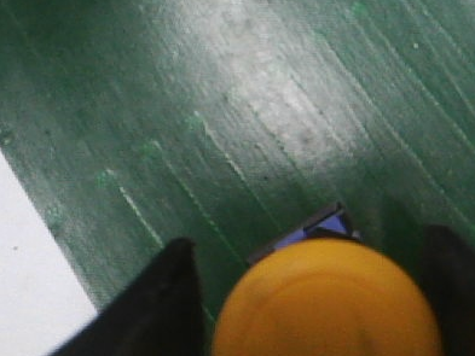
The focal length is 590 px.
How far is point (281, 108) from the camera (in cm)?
17.0
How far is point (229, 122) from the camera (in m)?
0.170
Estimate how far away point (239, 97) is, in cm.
17.1
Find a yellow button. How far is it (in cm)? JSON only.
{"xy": [326, 332], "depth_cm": 9.3}
